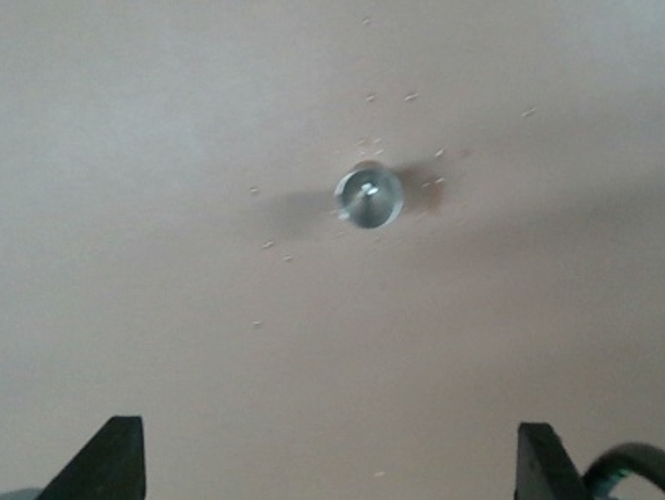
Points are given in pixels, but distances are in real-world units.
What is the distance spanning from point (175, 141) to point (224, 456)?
1.060ft

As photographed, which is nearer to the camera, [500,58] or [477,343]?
[500,58]

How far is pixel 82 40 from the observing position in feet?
1.940

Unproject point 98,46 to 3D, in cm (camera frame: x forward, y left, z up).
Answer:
(59.2, 21.7, 19.0)

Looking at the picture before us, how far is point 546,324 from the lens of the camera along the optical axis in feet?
2.031

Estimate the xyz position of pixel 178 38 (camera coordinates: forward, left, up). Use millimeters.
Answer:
(586, 142, 197)

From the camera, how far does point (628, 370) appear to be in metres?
0.624

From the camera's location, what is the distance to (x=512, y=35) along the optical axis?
1.854ft

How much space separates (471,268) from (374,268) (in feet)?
0.308

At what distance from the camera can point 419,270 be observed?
0.616m

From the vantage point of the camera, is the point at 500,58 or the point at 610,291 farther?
the point at 610,291

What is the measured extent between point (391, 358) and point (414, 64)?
0.287m

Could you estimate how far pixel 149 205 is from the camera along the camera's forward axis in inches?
24.38

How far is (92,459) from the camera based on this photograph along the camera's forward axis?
0.135 metres

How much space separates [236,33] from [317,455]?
42.4 centimetres

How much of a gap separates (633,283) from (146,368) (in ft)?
1.610

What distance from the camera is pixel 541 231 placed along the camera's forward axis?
600 mm

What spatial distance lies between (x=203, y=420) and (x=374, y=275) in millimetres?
231

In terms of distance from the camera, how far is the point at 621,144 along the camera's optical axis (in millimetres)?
579

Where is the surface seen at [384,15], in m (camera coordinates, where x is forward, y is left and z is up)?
(0.569, -0.048, 0.216)

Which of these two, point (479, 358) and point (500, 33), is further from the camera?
point (479, 358)
